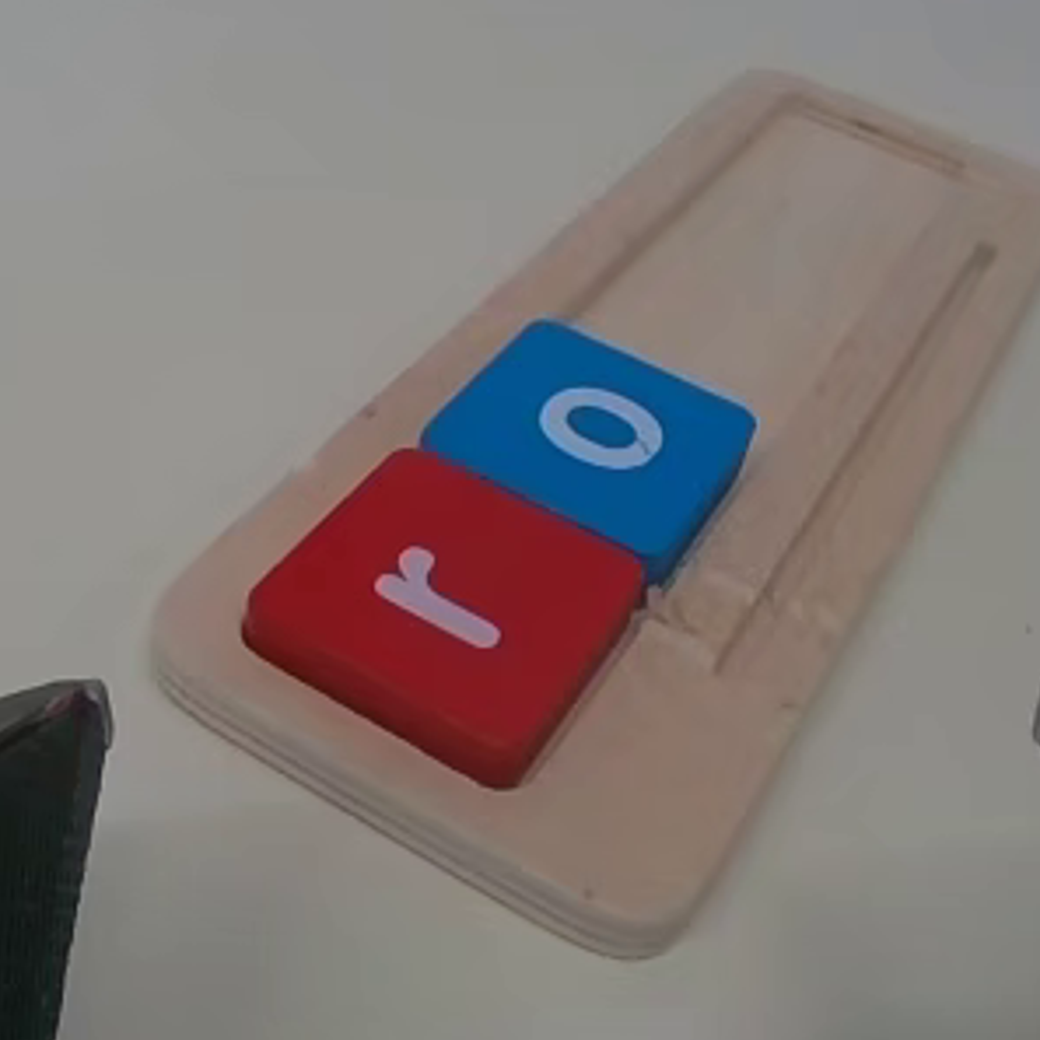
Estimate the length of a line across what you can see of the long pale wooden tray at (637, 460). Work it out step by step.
Real span ≈ 5.9 cm
Endpoints: (436, 348), (870, 590)
Span in the image = sqrt((870 - 436)^2 + (590 - 348)^2) = 497 px
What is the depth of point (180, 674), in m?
0.130
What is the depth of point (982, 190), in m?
0.213
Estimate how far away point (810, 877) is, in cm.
12.5
